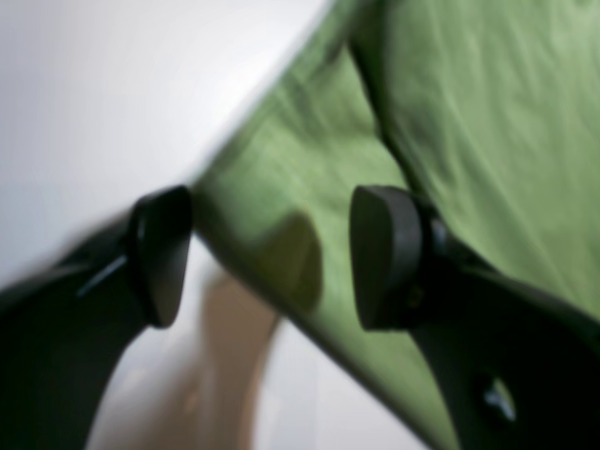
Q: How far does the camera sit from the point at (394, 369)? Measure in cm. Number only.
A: 16.1
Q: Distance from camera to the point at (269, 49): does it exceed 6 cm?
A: yes
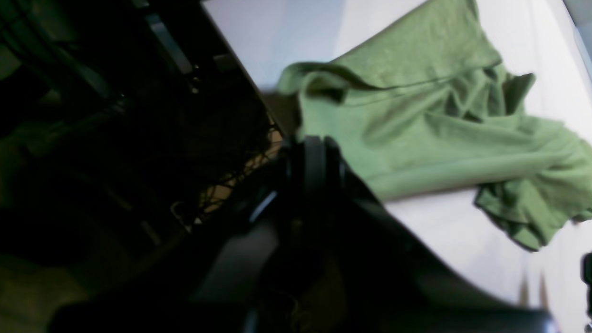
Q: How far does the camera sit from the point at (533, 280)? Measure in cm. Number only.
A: 35.9
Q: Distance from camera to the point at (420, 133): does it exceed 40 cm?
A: no
